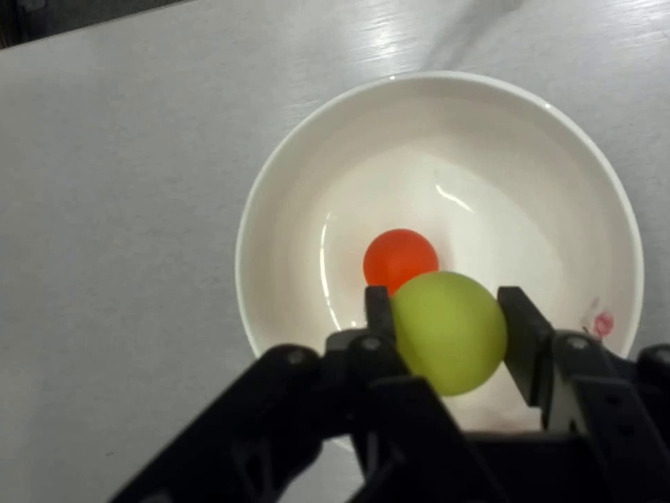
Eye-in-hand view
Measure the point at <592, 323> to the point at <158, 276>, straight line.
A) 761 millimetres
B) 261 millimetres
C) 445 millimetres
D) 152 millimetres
B
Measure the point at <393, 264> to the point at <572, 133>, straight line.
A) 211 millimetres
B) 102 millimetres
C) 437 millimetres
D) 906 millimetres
B
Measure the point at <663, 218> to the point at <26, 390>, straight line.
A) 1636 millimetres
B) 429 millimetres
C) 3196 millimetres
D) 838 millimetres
B
